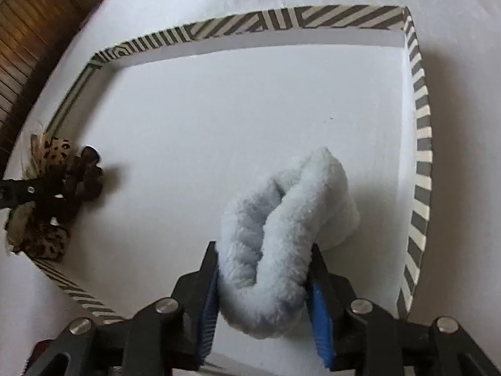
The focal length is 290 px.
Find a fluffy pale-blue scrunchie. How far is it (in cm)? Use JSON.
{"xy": [287, 226], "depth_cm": 9.6}
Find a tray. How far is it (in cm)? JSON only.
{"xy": [422, 133], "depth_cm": 11.9}
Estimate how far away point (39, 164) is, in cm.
20.5
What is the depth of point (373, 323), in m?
0.067
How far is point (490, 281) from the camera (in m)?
0.103
